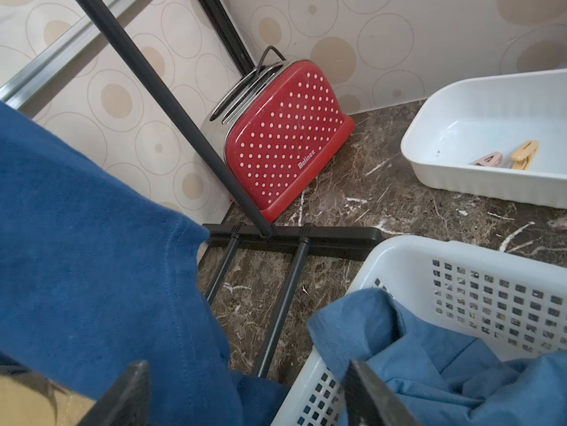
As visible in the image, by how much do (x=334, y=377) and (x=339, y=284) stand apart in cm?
16.3

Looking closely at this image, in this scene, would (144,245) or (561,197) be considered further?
(561,197)

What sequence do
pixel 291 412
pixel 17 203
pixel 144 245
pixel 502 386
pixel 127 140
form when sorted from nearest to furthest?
pixel 17 203, pixel 144 245, pixel 502 386, pixel 291 412, pixel 127 140

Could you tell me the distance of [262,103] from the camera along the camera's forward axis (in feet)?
1.615

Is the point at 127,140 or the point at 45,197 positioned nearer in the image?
the point at 45,197

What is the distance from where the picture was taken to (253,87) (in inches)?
21.32

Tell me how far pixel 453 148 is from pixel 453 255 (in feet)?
0.861

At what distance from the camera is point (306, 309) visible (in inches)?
17.43

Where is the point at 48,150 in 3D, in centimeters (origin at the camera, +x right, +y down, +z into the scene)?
(-10.3, -2.6, 11.4)

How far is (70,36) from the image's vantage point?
42.0 cm

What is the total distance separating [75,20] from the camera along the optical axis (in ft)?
1.459

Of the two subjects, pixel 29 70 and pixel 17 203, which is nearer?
pixel 17 203

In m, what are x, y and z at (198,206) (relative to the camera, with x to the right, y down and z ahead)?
(-0.204, -0.015, 0.668)

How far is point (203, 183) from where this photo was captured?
67.4cm

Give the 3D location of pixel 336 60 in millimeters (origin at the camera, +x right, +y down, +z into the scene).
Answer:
(115, -322, 672)

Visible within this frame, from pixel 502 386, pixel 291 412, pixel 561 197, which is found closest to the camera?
pixel 502 386

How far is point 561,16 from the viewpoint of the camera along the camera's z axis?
497mm

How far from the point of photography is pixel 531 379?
21.4 cm

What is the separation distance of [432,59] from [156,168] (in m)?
0.586

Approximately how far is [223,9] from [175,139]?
1.029 feet

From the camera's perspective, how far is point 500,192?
1.288ft

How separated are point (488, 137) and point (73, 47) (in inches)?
25.76

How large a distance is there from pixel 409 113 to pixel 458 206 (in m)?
0.231
